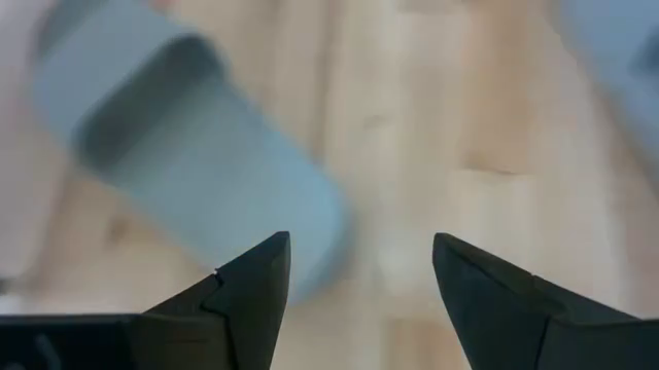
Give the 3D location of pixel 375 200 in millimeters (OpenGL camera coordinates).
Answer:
(27, -8, -211)

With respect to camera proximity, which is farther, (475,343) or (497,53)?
(497,53)

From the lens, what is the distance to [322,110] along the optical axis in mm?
230

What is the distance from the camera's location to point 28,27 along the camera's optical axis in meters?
0.263

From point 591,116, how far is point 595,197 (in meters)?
0.057

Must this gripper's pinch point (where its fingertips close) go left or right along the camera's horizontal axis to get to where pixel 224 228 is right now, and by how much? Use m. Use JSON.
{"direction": "left", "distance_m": 0.077}

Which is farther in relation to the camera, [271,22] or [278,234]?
[271,22]

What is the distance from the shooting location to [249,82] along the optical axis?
239 mm

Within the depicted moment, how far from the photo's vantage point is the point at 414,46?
242 mm

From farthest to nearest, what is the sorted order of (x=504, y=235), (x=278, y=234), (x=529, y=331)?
(x=504, y=235) → (x=278, y=234) → (x=529, y=331)

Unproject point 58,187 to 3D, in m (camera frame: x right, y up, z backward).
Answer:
(-0.186, 0.000, -0.224)

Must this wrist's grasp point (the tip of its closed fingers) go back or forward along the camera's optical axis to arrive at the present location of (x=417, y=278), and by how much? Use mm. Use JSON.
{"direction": "forward", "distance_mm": 87}

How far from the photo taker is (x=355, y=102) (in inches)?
9.09

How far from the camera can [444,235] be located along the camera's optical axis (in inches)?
3.98

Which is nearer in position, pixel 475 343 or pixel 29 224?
pixel 475 343

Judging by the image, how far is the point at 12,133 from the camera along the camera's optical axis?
237 millimetres

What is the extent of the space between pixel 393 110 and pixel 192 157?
0.140 metres

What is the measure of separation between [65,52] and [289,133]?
0.152 meters

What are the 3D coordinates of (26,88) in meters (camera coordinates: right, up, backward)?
(-0.229, 0.074, -0.247)

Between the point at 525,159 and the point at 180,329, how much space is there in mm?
227

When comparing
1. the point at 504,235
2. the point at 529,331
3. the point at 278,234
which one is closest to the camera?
the point at 529,331

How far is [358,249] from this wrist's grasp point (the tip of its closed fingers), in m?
0.095

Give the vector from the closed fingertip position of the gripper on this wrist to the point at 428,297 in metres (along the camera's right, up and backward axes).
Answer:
(0.046, -0.045, -0.084)

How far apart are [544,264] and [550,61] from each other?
0.143m

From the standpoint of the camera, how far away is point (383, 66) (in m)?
0.238

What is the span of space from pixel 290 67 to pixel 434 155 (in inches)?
4.71

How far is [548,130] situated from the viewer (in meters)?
0.219
